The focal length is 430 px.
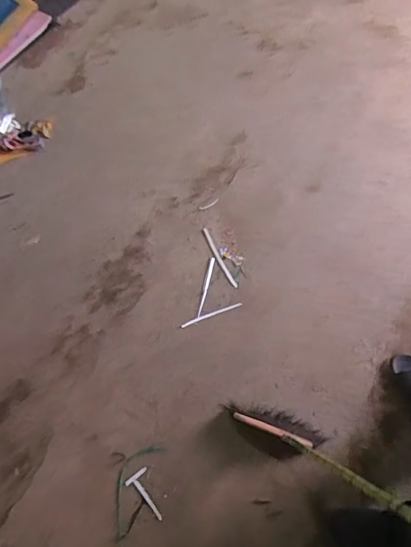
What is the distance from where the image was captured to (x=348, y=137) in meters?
1.644

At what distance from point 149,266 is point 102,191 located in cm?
38.0

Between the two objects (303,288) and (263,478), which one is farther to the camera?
(303,288)

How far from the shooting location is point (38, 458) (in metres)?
1.260

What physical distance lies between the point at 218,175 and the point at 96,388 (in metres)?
0.892

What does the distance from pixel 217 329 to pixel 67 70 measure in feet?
4.491

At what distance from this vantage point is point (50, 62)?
6.354 ft

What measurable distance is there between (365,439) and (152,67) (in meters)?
1.614

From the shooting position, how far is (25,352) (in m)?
1.406

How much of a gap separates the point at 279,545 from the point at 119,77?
1788 mm

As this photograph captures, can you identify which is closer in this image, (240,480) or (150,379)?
(240,480)

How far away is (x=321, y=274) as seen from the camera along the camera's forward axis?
1.428 metres

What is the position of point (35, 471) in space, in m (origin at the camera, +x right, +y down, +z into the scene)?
(-0.490, 0.574, 1.231)

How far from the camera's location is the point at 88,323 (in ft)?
4.572

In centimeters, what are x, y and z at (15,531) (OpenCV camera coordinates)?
(-51.5, 70.1, 115.7)

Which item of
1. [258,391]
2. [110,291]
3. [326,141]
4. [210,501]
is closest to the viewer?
[210,501]

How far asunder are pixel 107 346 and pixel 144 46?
1.306m

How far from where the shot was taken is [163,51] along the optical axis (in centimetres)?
181.0

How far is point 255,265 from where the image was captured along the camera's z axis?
1467 mm

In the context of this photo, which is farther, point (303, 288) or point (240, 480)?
point (303, 288)

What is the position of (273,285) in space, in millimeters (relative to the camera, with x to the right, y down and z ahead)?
(229, 40, 1436)

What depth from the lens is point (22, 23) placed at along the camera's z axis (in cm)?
193.8

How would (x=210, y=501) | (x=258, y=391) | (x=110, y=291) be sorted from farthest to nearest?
1. (x=110, y=291)
2. (x=258, y=391)
3. (x=210, y=501)
